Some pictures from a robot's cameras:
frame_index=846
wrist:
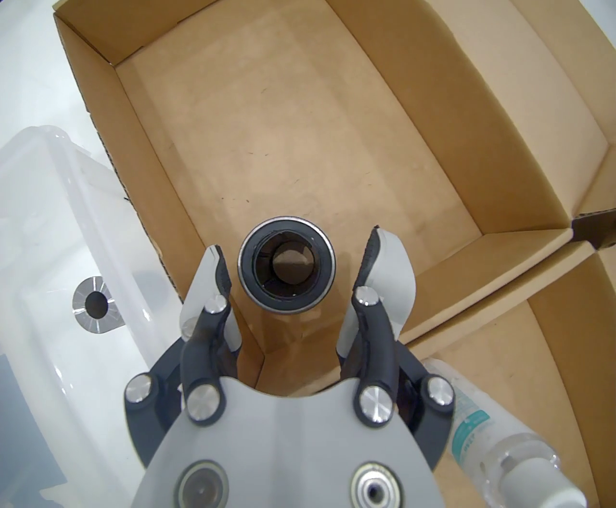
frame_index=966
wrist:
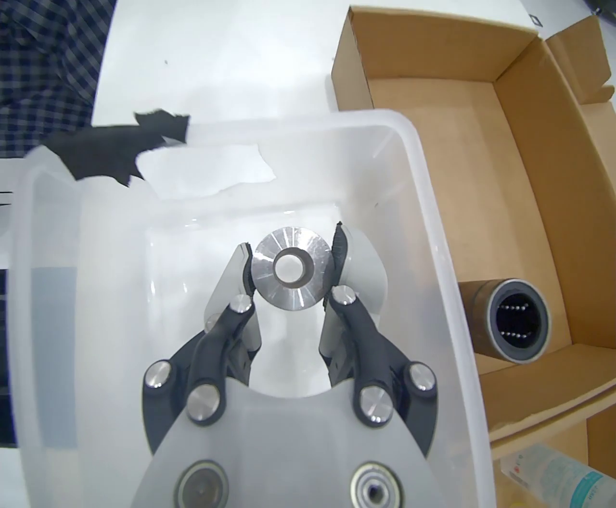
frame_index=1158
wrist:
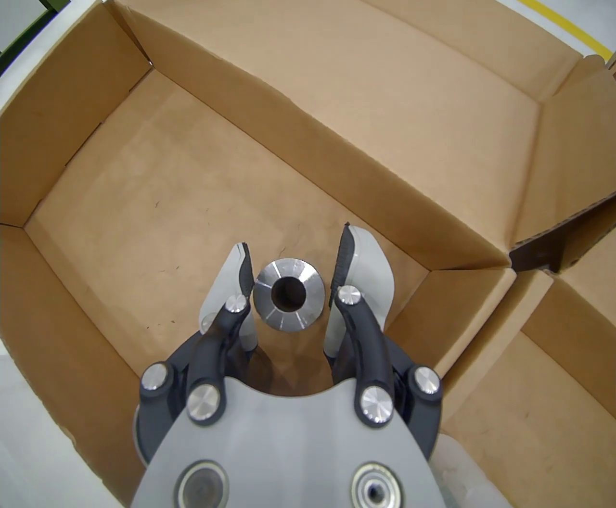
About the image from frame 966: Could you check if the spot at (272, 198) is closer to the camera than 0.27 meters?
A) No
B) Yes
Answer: B) Yes
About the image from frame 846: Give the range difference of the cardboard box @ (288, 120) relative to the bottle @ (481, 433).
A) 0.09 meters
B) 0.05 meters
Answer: A) 0.09 meters
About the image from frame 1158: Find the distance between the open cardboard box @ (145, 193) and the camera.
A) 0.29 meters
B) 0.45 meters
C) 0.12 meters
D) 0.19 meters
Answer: D) 0.19 meters
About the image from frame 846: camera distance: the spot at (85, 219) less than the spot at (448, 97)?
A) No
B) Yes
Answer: B) Yes
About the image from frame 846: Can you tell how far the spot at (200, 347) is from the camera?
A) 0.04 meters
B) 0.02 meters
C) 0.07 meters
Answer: C) 0.07 meters
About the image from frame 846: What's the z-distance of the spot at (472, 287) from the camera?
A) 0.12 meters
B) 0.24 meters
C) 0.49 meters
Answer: A) 0.12 meters
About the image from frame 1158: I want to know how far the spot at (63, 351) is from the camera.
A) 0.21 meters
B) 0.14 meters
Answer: B) 0.14 meters
